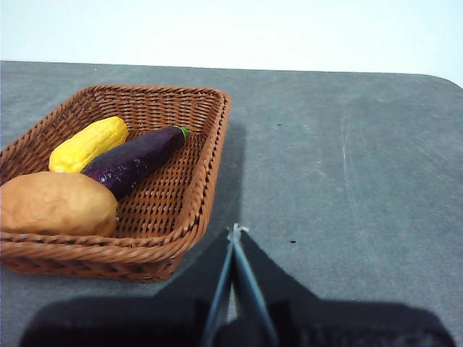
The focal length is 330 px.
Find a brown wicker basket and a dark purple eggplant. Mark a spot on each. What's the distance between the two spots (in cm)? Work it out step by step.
Brown wicker basket: at (164, 215), depth ≈ 30.1 cm
Dark purple eggplant: at (119, 169), depth ≈ 29.4 cm
Difference in the image plane ≈ 5.7 cm
Depth difference = 30.1 - 29.4 = 0.7 cm
Distance = √(difference in the image plane² + depth difference²) = √(5.7² + 0.7²) = 5.7 cm
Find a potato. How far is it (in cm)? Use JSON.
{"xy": [45, 202], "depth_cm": 22.4}
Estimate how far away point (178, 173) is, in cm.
35.4
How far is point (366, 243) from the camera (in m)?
0.293
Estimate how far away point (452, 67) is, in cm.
69.6
